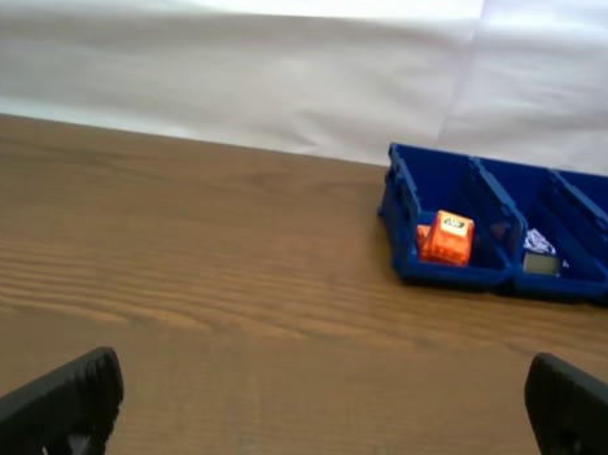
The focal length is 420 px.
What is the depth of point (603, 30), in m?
0.53
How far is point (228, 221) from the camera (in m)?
0.44
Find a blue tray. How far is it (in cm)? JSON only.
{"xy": [607, 227], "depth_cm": 39.3}
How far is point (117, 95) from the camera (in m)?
0.56
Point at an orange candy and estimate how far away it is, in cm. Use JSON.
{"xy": [446, 248], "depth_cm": 38.5}
